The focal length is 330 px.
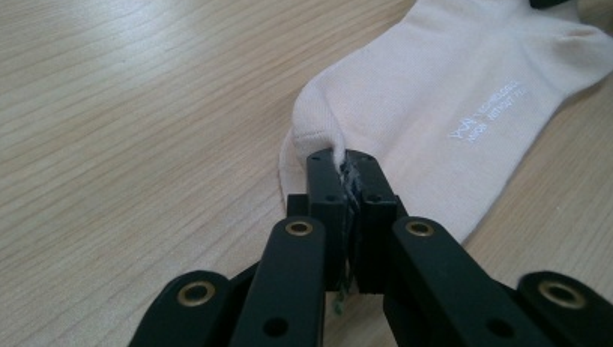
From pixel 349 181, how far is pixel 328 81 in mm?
47

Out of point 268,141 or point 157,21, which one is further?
point 157,21

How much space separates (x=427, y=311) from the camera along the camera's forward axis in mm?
55

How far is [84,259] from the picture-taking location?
0.332 feet

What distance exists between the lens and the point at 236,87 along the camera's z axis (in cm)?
14.0

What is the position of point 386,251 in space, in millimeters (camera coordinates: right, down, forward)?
(19, 19, 78)

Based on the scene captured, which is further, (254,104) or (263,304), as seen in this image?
(254,104)

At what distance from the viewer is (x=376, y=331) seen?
100 millimetres

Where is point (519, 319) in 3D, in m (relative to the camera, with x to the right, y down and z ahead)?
(0.032, 0.022, 0.048)

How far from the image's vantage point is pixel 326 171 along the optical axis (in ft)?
0.293

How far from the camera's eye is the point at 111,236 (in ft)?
0.345

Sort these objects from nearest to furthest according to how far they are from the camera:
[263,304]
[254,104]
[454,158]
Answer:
[263,304] < [454,158] < [254,104]

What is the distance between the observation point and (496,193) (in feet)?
0.378

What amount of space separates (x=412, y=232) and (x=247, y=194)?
64 mm

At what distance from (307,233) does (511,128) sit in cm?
10.5

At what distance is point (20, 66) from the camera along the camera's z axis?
0.133 m

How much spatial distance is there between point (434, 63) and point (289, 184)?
0.087 meters

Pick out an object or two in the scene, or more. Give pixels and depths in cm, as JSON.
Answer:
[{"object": "sock", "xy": [469, 105], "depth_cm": 13.2}]
